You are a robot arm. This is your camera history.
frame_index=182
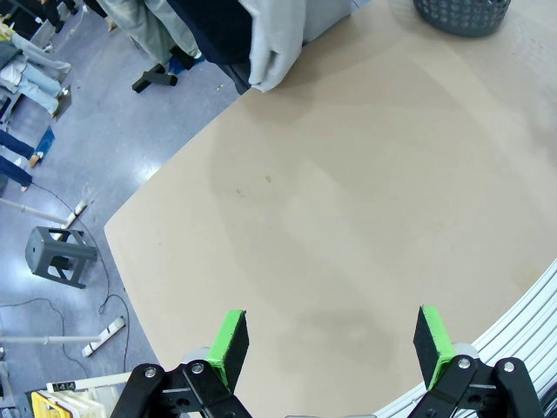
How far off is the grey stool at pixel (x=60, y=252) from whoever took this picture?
64.1 inches.
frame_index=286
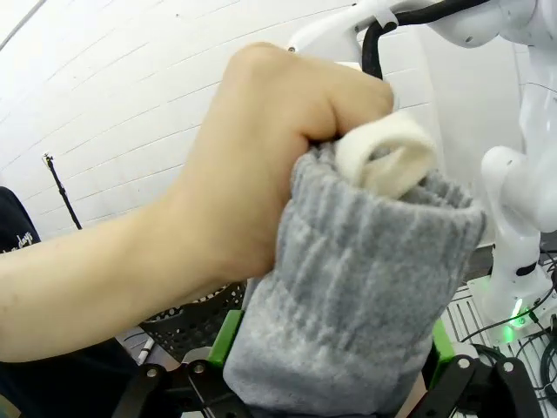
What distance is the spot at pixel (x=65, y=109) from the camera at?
69.4 inches.
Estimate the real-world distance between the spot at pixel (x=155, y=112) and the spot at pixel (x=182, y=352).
62.5 inches.
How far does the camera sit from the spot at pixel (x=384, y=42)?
52.4 inches.
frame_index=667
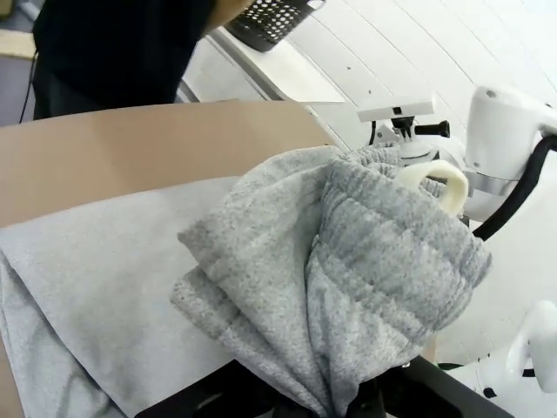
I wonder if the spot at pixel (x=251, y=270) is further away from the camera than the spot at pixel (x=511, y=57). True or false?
False.
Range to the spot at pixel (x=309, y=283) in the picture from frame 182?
18.2 inches.
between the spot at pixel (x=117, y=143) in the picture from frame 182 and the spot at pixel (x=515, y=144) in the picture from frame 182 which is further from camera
The spot at pixel (x=117, y=143) in the picture from frame 182.
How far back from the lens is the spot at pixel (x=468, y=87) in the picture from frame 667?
53.5 inches.
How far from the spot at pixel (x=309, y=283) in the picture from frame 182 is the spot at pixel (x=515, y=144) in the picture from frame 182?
15.7 inches.
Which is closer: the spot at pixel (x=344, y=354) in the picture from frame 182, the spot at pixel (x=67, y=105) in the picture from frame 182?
The spot at pixel (x=344, y=354) in the picture from frame 182.
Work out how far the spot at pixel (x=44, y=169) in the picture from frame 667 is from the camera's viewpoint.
8.5 inches.
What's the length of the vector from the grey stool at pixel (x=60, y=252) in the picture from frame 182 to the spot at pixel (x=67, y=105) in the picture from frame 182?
70.5 inches.
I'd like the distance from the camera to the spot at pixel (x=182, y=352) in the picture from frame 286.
20.2 inches.
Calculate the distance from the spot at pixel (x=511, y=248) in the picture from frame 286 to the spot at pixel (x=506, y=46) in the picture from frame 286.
53.8 inches.
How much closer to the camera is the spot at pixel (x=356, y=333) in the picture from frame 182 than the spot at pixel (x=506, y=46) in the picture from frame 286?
29.9 inches.
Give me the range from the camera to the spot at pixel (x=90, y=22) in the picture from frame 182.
117.6 inches.
